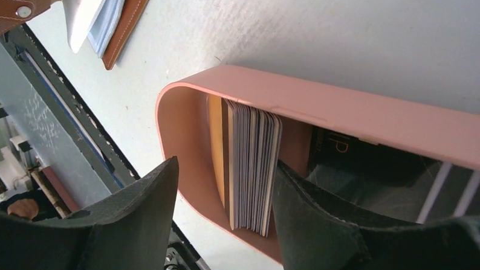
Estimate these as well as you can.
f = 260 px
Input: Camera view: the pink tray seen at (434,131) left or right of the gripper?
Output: right
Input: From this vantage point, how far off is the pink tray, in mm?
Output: 82 mm
